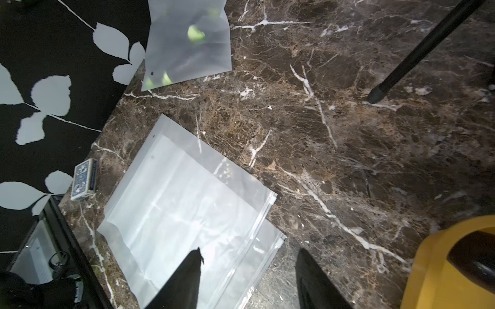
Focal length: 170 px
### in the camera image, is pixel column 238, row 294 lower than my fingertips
Yes.

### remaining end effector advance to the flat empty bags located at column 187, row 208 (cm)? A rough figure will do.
Still 18 cm.

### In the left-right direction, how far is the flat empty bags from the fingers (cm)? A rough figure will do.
Around 11 cm left.

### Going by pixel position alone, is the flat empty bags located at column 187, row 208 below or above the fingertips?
In the photo, the flat empty bags located at column 187, row 208 is above the fingertips.

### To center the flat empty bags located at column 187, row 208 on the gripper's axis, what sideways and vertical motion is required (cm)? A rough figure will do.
Shift 11 cm left and 13 cm down.

